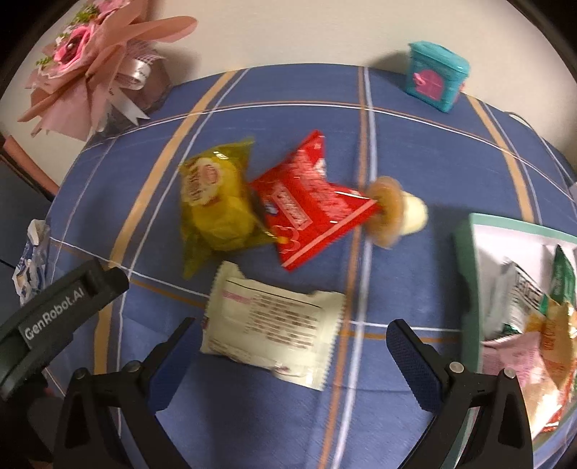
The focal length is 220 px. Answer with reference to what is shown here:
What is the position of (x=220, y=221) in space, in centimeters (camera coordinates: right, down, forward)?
(-4.5, -2.0, 13.2)

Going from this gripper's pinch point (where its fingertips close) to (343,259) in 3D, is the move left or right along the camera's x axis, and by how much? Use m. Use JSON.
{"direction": "right", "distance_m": 0.035}

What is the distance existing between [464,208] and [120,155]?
0.456 metres

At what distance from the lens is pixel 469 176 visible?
0.530 feet

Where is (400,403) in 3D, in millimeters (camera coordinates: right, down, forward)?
(73, 101, 111)

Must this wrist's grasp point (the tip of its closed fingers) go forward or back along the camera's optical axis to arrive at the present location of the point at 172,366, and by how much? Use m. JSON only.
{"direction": "back", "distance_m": 0.060}

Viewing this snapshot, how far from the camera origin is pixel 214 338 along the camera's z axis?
0.127m

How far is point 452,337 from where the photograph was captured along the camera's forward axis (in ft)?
0.397

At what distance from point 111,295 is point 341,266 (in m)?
0.155

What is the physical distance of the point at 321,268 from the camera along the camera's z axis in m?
0.151

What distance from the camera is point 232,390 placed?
12.8 centimetres

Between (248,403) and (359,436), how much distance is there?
0.080 metres

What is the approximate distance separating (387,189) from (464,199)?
0.100 m

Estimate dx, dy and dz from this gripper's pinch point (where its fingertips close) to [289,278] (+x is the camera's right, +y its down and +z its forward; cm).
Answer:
(-0.3, -2.0, 2.2)

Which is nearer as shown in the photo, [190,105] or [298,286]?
[298,286]

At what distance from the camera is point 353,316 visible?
0.451 ft

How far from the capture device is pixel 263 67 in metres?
0.281

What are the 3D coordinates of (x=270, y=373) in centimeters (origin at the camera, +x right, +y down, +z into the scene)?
(-1.4, 7.9, 13.0)

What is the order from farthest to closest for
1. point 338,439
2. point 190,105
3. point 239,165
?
point 190,105
point 239,165
point 338,439

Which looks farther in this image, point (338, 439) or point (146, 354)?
point (146, 354)

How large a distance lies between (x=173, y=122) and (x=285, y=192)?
0.257m

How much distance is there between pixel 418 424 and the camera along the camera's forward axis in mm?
102

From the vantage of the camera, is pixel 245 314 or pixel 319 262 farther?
pixel 319 262

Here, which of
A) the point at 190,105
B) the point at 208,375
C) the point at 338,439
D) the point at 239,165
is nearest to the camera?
the point at 338,439

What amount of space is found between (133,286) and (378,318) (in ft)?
0.667

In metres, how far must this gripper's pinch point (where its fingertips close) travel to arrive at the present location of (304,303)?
0.010

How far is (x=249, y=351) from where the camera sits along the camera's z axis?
0.398 feet
